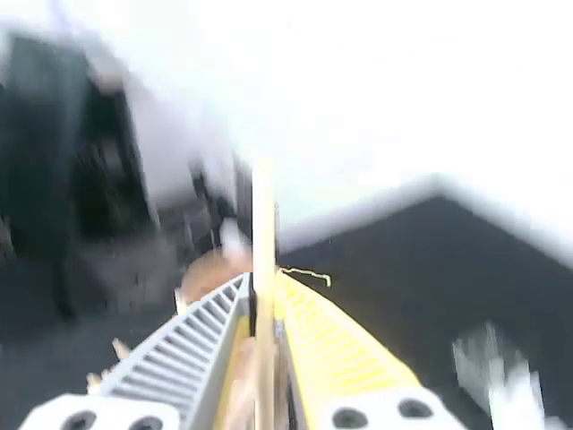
In the comparison between the surface at (222, 57) and the surface at (344, 386), the closer to the camera is the surface at (344, 386).
In the comparison between the surface at (285, 40) and the surface at (184, 143), the closer to the camera is the surface at (285, 40).
In the comparison between the surface at (418, 148) and the surface at (164, 227), the closer to the camera is the surface at (418, 148).
Measured in 3D, the distance from the surface at (186, 73) to the surface at (285, 40) is 56 cm.
The camera depth at the surface at (186, 73) is 146 cm.
The Euclidean distance from the surface at (184, 143) to the surface at (418, 148) measures 111 cm.
